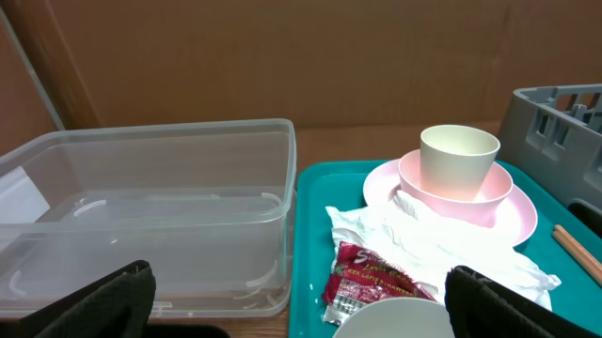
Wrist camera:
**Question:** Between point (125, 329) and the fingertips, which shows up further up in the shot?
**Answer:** the fingertips

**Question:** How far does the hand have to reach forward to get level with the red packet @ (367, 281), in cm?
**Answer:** 11.5 centimeters

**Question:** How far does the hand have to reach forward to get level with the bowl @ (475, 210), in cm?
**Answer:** 18.4 centimeters

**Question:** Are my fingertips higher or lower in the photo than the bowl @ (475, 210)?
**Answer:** lower

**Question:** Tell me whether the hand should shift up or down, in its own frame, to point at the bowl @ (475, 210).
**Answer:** down

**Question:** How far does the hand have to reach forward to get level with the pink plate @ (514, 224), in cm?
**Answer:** 19.2 centimeters

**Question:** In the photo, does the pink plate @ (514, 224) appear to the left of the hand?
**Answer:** no

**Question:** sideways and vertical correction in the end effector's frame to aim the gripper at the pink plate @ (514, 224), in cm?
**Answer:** right 22.6 centimeters, down 12.1 centimeters

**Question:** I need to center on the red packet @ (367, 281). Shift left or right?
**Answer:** right

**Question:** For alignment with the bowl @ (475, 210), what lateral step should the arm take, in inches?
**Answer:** right 6.8 inches

